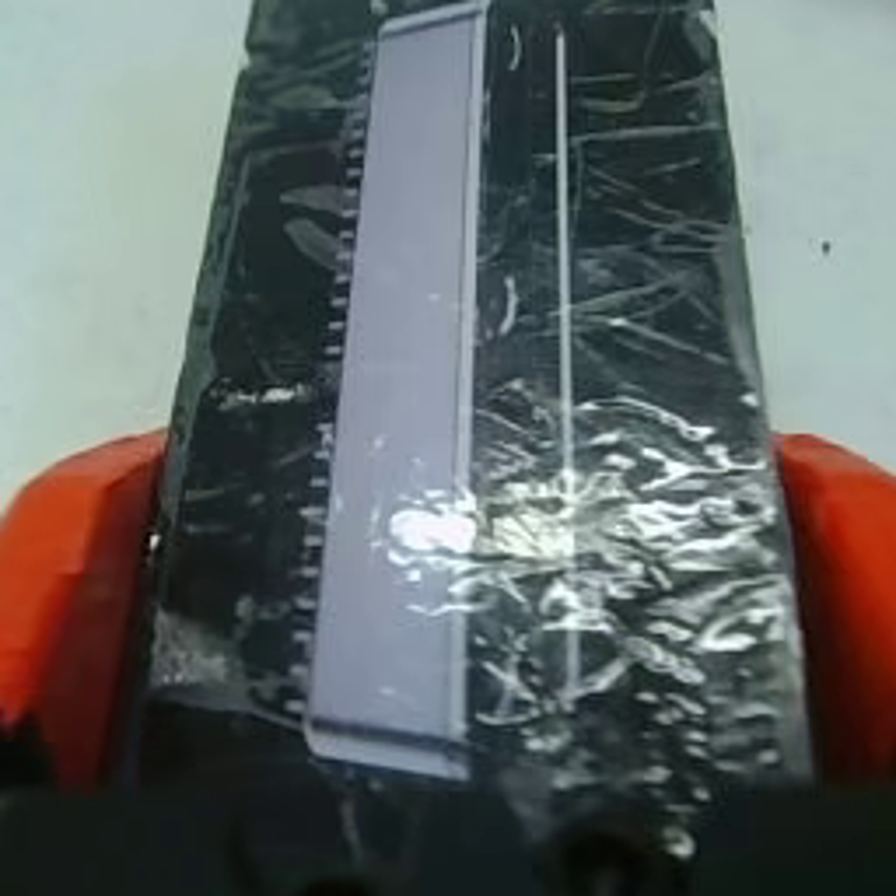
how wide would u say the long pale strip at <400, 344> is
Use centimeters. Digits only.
1.4

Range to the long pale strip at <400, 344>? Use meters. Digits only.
0.113

